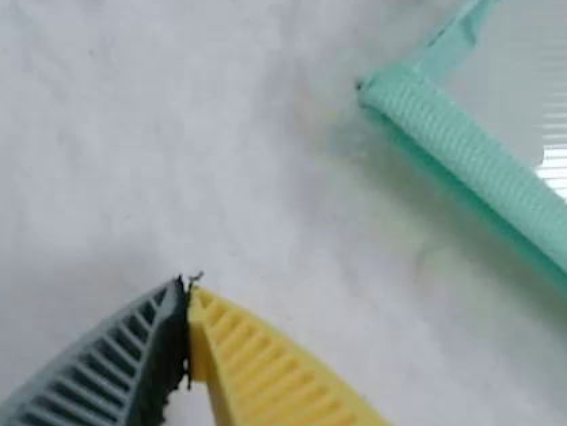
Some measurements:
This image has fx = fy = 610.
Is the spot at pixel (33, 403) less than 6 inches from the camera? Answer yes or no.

Yes

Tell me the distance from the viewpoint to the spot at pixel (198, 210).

6.0 inches

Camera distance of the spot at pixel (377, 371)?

5.8 inches

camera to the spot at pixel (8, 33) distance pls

6.2 inches

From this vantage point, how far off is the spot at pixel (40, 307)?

5.8 inches

